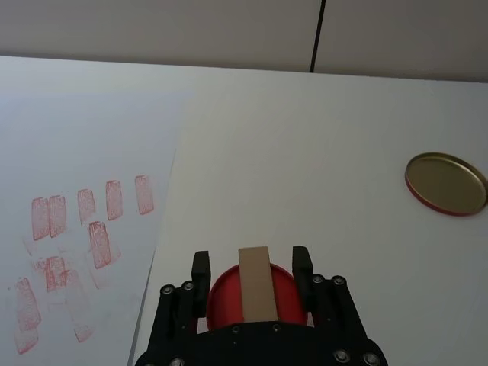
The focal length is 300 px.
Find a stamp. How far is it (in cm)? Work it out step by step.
Location: (258, 284)
Endpoints: (241, 286), (272, 283)
Apparent size = √((272 − 241)² + (286 − 283)²) = 31 px
True size ≈ 1.6 cm
Depth = focal length × true size ÷ apparent size = 300 × 1.6 ÷ 31 = 15.5 cm
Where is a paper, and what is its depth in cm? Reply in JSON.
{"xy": [85, 153], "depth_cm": 28.5}
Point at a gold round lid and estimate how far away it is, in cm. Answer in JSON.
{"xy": [446, 183], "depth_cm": 25.4}
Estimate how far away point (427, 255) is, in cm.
21.8
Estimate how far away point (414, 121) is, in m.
0.307
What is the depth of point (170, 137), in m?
0.297
